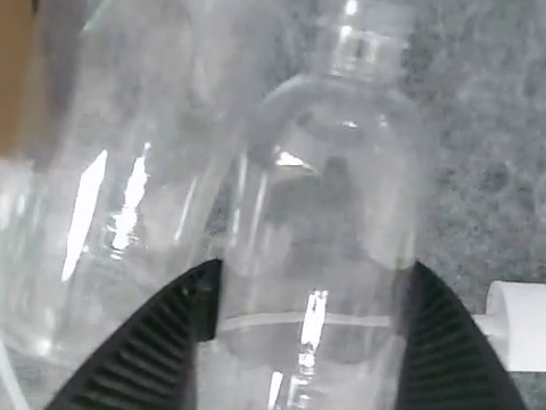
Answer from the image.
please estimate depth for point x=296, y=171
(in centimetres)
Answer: That's 12.3 centimetres.
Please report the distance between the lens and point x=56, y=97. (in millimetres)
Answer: It's about 131 millimetres away.
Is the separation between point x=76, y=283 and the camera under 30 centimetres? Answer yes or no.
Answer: yes
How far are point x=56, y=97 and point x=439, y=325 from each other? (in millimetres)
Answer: I get 105 millimetres.
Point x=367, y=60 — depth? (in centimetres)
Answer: The camera is 12.0 centimetres from point x=367, y=60.
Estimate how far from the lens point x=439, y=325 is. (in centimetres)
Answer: Approximately 10.6 centimetres.
